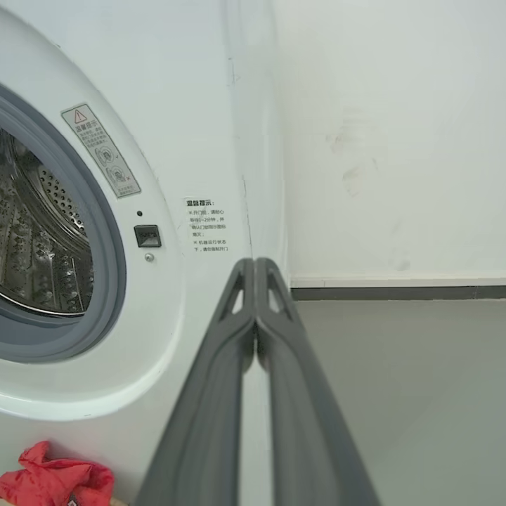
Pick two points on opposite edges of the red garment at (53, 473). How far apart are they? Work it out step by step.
True span ≈ 15.0 cm
Endpoints: (4, 473), (112, 473)
Span in the image = 112 - 4 = 108 px
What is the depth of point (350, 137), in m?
0.838
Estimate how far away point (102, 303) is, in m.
0.368
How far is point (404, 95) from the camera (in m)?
0.780
